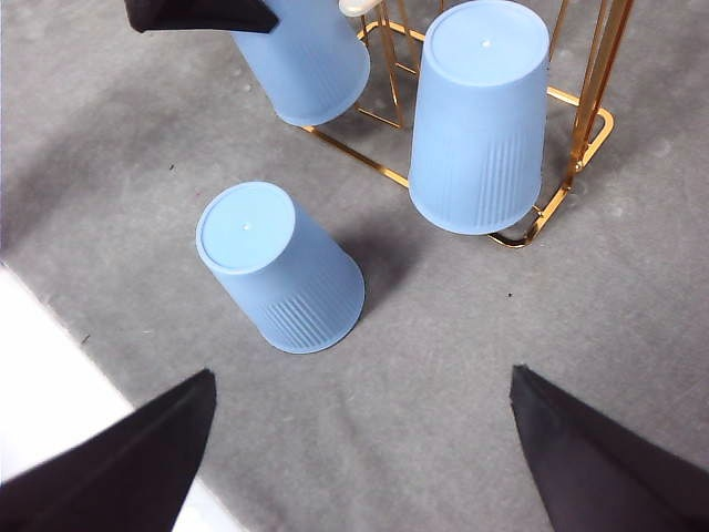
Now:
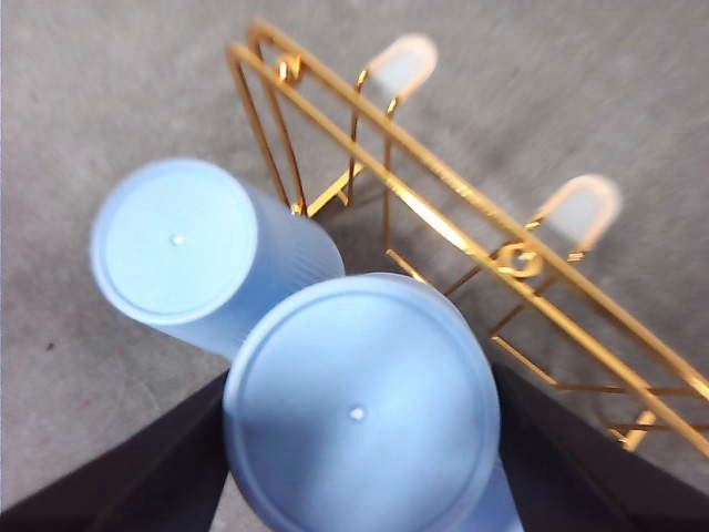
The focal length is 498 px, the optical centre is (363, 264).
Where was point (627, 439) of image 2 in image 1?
[594, 144]
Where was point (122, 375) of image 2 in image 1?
[220, 173]
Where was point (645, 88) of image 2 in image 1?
out of view
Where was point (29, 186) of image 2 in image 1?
[152, 82]
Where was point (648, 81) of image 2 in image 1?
out of view
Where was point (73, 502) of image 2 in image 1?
on the gripper
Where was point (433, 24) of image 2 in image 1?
out of view
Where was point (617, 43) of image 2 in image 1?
out of view
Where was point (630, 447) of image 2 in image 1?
[597, 148]
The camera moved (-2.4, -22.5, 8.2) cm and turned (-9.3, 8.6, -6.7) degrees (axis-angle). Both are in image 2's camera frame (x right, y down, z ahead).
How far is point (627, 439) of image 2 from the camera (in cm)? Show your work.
Same point in image 1: (594, 144)
Lens distortion: small
With the camera's turn undone = (594, 144) rotated by (9.3, -8.6, 6.7) degrees = (534, 88)
Disparity in y = 88 - 439 = -351 px
Pixels from centre = 88 - 264 = -176 px
Depth = (focal length × move down - pixels from centre × move ahead) / disparity = (498 × (-22.5) - (-176) × 8.2) / (-351) = (-11205 - (-1443.2)) / (-351) = -9761.8 / (-351) = 27.8 cm
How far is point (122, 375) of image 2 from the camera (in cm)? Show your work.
Same point in image 1: (220, 173)
Lens distortion: small
With the camera's turn undone = (220, 173) rotated by (9.3, -8.6, 6.7) degrees = (144, 55)
Disparity in y = 55 - 375 = -320 px
Pixels from centre = 55 - 264 = -209 px
Depth = (focal length × move down - pixels from centre × move ahead) / disparity = (498 × (-22.5) - (-209) × 8.2) / (-320) = (-11205 - (-1713.8)) / (-320) = -9491.2 / (-320) = 29.7 cm
